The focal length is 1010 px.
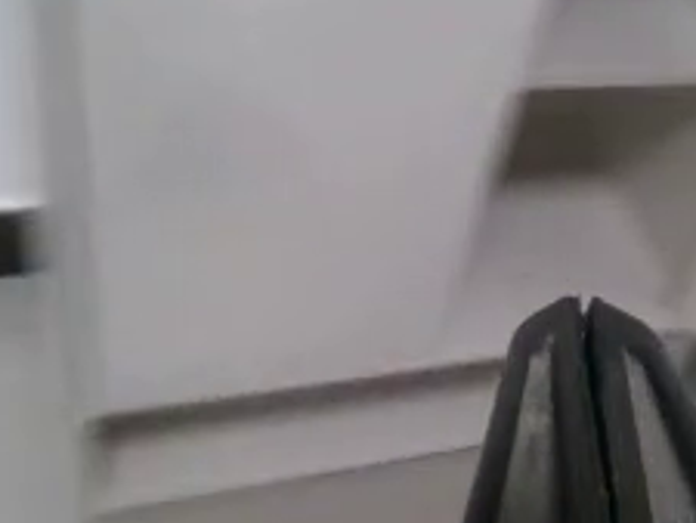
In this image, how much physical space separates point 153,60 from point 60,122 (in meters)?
0.04

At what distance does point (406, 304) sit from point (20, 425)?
0.35 meters

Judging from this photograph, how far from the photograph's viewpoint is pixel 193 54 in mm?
424

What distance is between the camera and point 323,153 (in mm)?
478

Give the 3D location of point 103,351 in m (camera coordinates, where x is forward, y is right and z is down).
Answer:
(0.517, -0.119, 0.046)

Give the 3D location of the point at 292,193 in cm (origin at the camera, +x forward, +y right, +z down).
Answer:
(49.0, -2.5, -3.1)

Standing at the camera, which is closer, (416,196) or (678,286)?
(416,196)

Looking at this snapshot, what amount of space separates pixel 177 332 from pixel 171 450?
0.10 metres

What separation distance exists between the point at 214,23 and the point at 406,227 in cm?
15.7

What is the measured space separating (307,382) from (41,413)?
0.927 ft

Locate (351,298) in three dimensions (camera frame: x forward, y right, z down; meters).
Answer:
(0.552, 0.002, 0.021)

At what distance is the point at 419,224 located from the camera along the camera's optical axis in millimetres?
530

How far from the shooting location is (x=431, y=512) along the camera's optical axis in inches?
29.70

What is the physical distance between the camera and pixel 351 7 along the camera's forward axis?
43.3cm

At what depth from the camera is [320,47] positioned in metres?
0.44

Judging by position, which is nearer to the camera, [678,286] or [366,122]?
[366,122]

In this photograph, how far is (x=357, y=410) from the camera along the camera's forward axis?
634 millimetres

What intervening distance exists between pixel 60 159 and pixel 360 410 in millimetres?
264

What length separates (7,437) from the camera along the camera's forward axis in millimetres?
761

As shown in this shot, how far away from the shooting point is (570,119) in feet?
2.77
